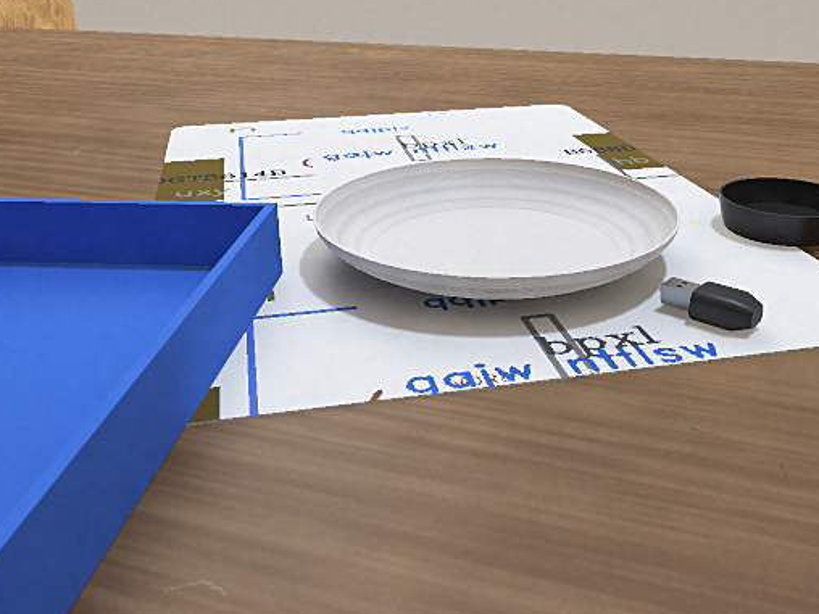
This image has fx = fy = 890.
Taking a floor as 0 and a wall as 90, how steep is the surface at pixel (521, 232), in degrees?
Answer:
0
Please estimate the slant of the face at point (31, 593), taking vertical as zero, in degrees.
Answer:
0
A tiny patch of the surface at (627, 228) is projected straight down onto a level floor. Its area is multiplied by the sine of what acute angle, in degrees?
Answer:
62
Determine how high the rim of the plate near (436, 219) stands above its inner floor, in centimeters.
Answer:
1.7
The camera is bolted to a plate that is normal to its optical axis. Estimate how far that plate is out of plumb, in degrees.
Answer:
25
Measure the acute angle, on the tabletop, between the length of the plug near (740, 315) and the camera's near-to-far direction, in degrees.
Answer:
47
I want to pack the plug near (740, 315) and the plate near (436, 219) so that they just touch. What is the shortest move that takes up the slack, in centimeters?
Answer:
0.9
